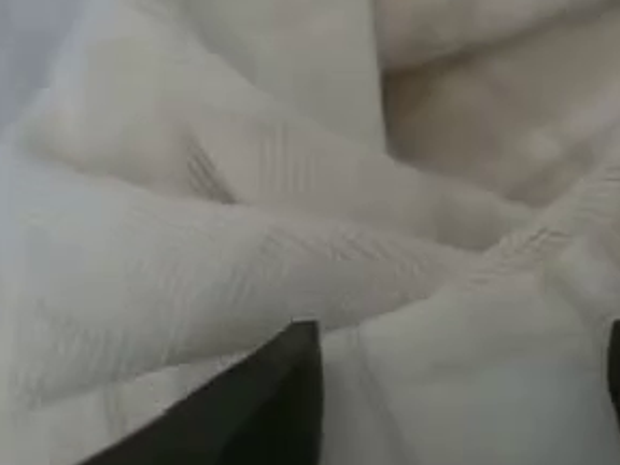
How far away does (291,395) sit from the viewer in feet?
0.279

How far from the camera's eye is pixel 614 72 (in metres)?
0.160

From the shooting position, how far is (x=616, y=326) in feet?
0.328

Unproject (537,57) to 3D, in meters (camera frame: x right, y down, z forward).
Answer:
(0.056, -0.043, 0.165)

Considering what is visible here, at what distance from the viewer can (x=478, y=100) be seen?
16.7 cm

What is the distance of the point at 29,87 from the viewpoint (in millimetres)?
202

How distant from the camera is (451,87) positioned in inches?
6.70

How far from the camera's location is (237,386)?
8.2 centimetres

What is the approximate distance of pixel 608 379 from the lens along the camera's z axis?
10.5 cm

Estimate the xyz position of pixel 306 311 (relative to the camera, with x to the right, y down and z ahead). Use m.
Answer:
(0.000, 0.015, 0.132)

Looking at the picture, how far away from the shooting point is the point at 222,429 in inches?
2.81
